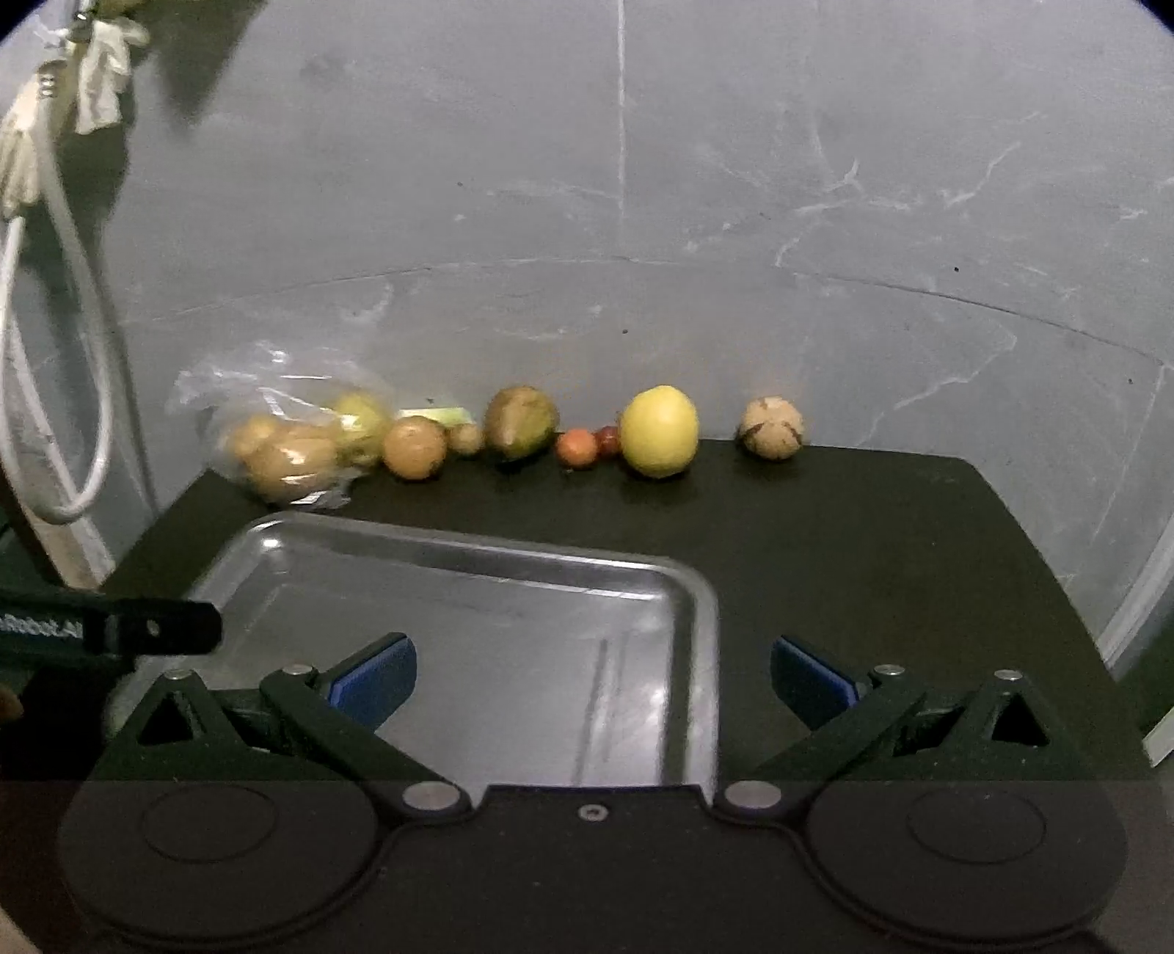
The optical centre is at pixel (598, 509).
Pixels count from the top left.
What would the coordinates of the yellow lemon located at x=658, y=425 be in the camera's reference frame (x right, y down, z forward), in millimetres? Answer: 41, -57, 365
